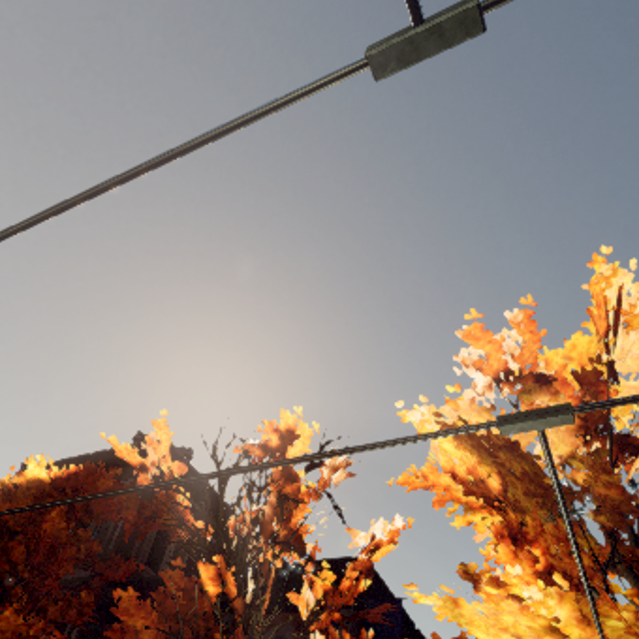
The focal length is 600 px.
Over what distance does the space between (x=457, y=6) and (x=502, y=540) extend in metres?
4.89

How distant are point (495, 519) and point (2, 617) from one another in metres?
7.28

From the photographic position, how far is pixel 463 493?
5.27 m

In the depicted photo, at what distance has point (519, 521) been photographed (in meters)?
5.26

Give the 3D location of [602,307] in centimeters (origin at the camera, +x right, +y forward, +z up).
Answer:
(319, 701, 7)

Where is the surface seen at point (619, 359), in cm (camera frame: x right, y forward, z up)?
(345, 705, -53)

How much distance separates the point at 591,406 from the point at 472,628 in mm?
3719

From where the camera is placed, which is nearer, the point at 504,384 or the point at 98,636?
the point at 504,384

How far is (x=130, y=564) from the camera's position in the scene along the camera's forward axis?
1172 cm

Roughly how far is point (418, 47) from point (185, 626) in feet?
26.4

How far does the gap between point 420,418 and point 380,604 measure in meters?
6.26

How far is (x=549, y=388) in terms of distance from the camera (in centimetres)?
588

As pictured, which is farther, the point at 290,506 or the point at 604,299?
the point at 290,506

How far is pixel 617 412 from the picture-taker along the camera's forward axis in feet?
22.8

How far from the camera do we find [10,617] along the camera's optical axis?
811cm

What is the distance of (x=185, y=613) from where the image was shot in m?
7.65

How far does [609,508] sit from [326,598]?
5.13 metres

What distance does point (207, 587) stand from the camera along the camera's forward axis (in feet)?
26.0

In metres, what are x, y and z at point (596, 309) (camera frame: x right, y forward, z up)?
(3.02, 6.77, 0.04)

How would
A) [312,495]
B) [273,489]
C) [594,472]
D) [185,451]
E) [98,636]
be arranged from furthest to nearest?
[185,451] > [98,636] > [312,495] > [273,489] > [594,472]

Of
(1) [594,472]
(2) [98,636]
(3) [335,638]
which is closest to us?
(1) [594,472]

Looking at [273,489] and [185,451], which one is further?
[185,451]

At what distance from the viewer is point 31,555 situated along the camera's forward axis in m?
9.40
